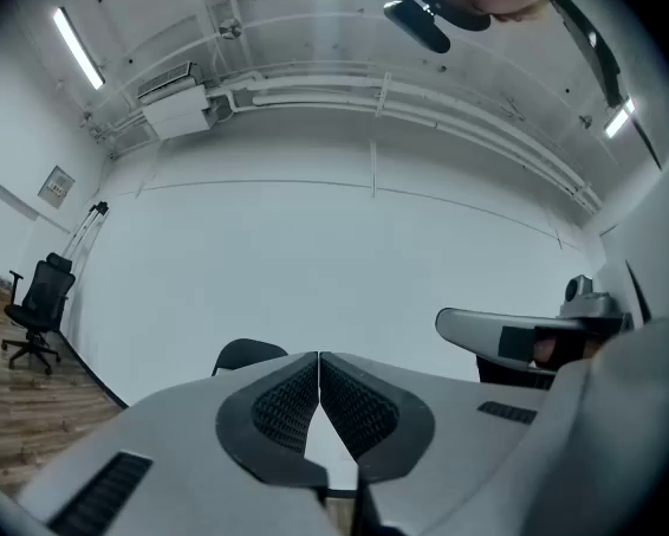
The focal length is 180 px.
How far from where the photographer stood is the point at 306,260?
3.795 ft

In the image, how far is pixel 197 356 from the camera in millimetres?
900

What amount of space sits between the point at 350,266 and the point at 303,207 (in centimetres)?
57.6

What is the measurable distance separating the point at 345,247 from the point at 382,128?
156.8 cm

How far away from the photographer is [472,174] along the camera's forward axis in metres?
1.542

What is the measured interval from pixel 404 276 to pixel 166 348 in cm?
174.6

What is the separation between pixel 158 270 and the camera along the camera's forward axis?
1065mm

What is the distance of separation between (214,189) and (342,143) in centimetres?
128.6

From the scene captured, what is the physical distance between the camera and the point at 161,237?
1.157 meters

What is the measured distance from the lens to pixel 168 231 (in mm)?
1178

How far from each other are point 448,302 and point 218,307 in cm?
154.7

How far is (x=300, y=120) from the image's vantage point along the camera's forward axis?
1.675 meters

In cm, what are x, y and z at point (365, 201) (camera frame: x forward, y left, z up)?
(133.3, -24.7, 51.2)

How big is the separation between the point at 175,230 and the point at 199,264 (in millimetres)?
482

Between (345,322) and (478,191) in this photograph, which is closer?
(345,322)

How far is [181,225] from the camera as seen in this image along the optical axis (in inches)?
47.22

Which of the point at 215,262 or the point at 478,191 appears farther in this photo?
the point at 478,191

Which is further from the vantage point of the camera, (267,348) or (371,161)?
(371,161)

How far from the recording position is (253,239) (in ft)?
3.897

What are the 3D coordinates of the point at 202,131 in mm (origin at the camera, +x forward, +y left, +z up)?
(1640, 1696, 1813)

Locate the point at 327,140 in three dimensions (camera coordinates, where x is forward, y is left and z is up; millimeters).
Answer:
(1559, 45, 1276)
